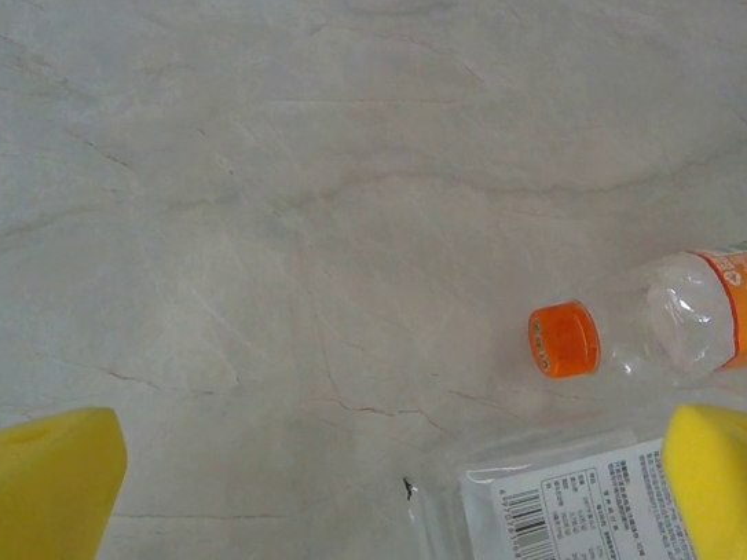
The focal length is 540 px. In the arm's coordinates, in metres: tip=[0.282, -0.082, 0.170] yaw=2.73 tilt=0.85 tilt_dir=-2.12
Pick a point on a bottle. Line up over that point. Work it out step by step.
Bottle: at (696, 313)
Spot straight below the gripper: (336, 445)
Offset right in the picture: about 0.140 m
Offset up in the picture: about 0.048 m
Picture right, in the arm's axes = (cos(yaw), sin(yaw)) = (cos(2.73), sin(2.73)) = (-0.916, 0.400)
Picture up, in the arm's axes = (-sin(yaw), cos(yaw)) = (-0.400, -0.916)
Move = offset right * picture right + offset up * picture up = 0.140 * (-0.916, 0.400) + 0.048 * (-0.400, -0.916) = (-0.147, 0.012) m
Goal = tip + move = (0.282, -0.082) + (-0.147, 0.012) = (0.135, -0.070) m
Length of the move = sqrt((-0.147)^2 + 0.012^2) = 0.147 m
Lined up already (within 0.02 m)? 0.147 >= 0.02, so no
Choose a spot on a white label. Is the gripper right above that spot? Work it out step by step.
White label: at (603, 505)
Spot straight below the gripper: (336, 445)
Offset right in the picture: about 0.092 m
Offset up in the picture: about -0.021 m
Picture right, in the arm's axes = (cos(yaw), sin(yaw)) = (cos(2.73), sin(2.73)) = (-0.916, 0.400)
Picture up, in the arm's axes = (-sin(yaw), cos(yaw)) = (-0.400, -0.916)
Move = offset right * picture right + offset up * picture up = 0.092 * (-0.916, 0.400) + (-0.021) * (-0.400, -0.916) = (-0.076, 0.056) m
Goal = tip + move = (0.282, -0.082) + (-0.076, 0.056) = (0.206, -0.026) m
Length of the move = sqrt((-0.076)^2 + 0.056^2) = 0.094 m
Lined up (within 0.02 m)? 0.094 >= 0.02, so no
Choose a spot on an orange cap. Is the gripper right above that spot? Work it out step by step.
Orange cap: at (563, 333)
Spot straight below the gripper: (336, 445)
Offset right in the picture: about 0.090 m
Offset up in the picture: about 0.042 m
Picture right, in the arm's axes = (cos(yaw), sin(yaw)) = (cos(2.73), sin(2.73)) = (-0.916, 0.400)
Picture up, in the arm's axes = (-sin(yaw), cos(yaw)) = (-0.400, -0.916)
Move = offset right * picture right + offset up * picture up = 0.090 * (-0.916, 0.400) + 0.042 * (-0.400, -0.916) = (-0.099, -0.002) m
Goal = tip + move = (0.282, -0.082) + (-0.099, -0.002) = (0.183, -0.084) m
Length of the move = sqrt((-0.099)^2 + (-0.002)^2) = 0.099 m
Lined up (within 0.02 m)? 0.099 >= 0.02, so no
